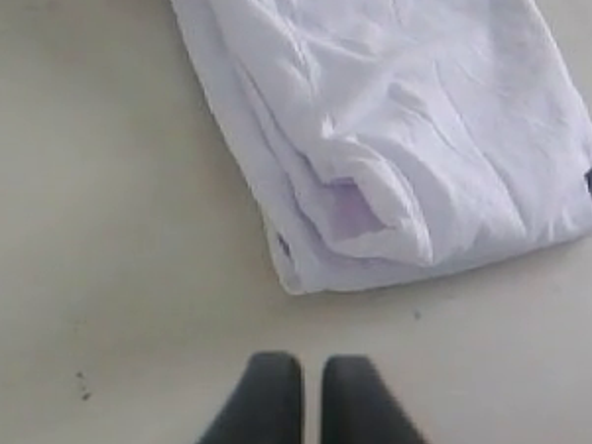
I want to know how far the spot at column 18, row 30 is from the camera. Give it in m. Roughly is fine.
0.45 m.
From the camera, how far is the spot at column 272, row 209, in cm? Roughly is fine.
It's 44 cm away.
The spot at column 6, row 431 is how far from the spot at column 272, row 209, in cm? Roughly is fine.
Close to 15 cm.
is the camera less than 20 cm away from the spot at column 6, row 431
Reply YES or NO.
NO
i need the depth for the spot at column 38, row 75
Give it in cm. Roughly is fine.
Maybe 44 cm.
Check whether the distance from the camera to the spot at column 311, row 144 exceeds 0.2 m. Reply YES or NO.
YES
